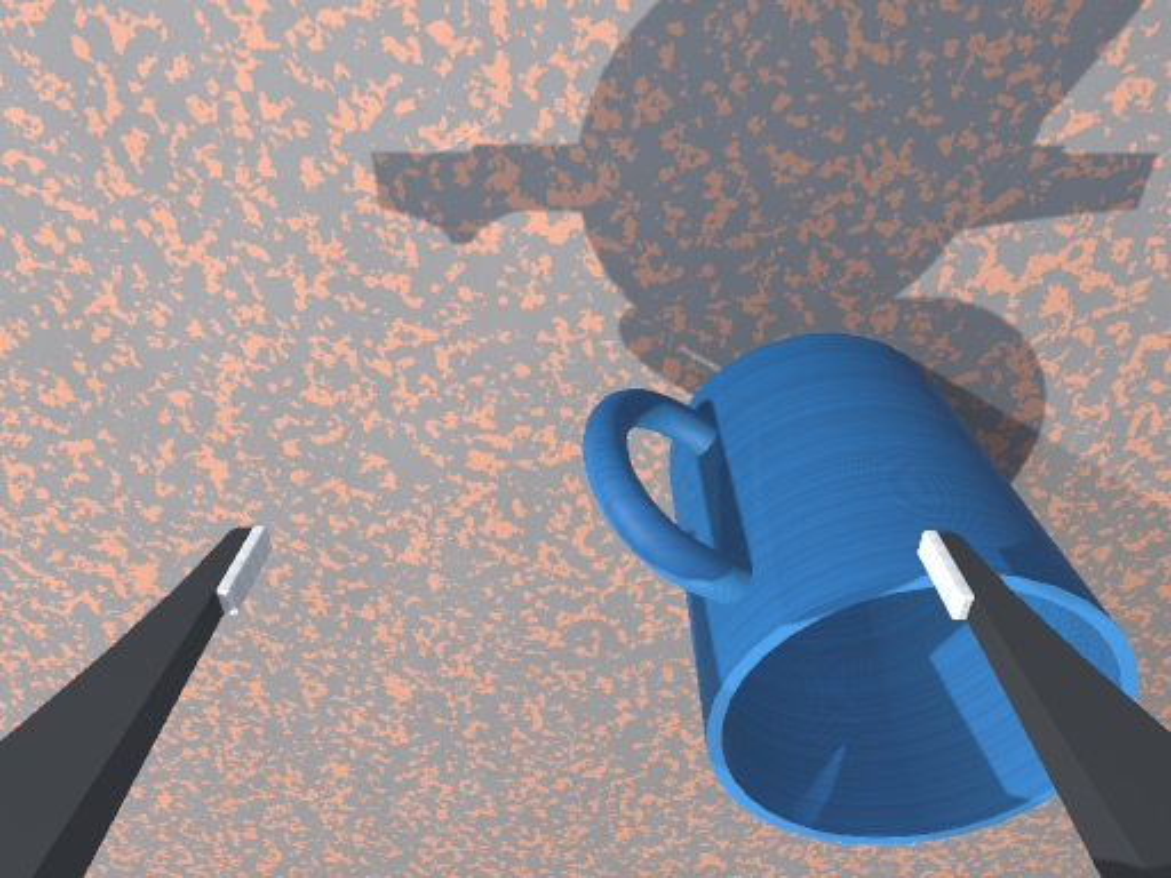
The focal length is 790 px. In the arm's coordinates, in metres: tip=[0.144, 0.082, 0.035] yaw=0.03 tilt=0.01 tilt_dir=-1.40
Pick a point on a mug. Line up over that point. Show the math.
Mug: at (817, 538)
Spot straight below the gripper: (594, 282)
Error right in the picture: about 0.043 m
Error up in the picture: about -0.020 m
Picture right, in the arm's axes = (cos(yaw), sin(yaw)) = (cos(0.03), sin(0.03)) = (1.000, 0.030)
Picture up, in the arm's axes = (-sin(yaw), cos(yaw)) = (-0.030, 1.000)
Move = error right * picture right + error up * picture up = 0.043 * (1.000, 0.030) + (-0.020) * (-0.030, 1.000) = (0.044, -0.019) m
Goal = tip + move = (0.144, 0.082) + (0.044, -0.019) = (0.188, 0.063) m
Distance to move = sqrt(0.044^2 + (-0.019)^2) = 0.048 m
Lined up before the move (within 0.02 m)? 0.048 >= 0.02, so no
